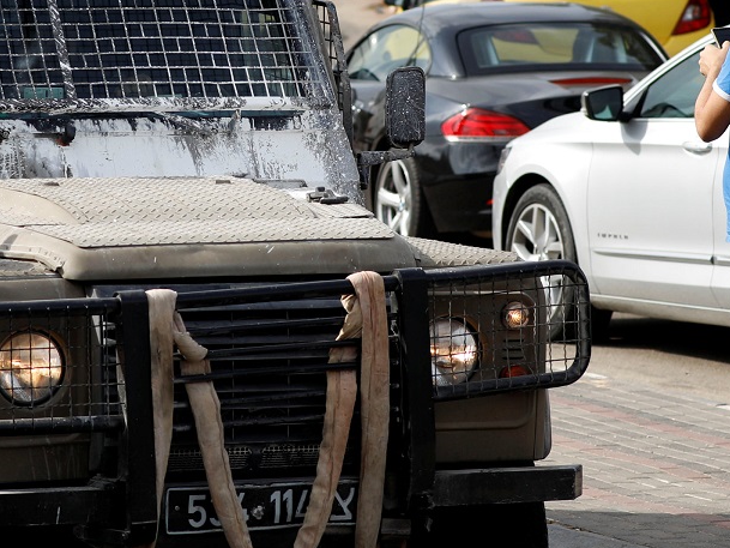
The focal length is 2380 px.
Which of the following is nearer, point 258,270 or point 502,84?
point 258,270

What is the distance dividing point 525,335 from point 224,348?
79 centimetres

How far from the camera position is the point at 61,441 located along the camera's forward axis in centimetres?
537

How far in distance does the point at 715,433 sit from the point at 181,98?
12.7 ft

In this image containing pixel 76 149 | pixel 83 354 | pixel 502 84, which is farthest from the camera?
pixel 502 84

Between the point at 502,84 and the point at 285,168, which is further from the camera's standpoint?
the point at 502,84

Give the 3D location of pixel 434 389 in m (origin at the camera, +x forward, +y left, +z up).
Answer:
(5.61, -0.16, -0.27)

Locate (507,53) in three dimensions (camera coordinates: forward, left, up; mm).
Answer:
(14341, -862, 1332)

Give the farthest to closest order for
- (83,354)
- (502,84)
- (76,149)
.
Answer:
(502,84) > (76,149) > (83,354)

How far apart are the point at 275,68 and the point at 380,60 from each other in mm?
8451

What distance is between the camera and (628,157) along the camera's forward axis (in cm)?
1127

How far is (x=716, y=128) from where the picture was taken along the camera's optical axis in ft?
24.2

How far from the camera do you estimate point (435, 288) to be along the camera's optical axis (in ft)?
18.4

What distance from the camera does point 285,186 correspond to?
6.59m

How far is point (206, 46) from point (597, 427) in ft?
12.2

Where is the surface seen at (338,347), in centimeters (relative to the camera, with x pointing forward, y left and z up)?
(556, 6, -17)

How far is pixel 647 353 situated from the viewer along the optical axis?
39.5ft

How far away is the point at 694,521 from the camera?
8174 mm

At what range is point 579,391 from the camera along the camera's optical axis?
1088 centimetres

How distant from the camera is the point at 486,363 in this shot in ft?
18.9

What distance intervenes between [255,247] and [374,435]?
518 millimetres

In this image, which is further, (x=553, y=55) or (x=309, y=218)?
(x=553, y=55)

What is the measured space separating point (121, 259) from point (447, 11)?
939cm
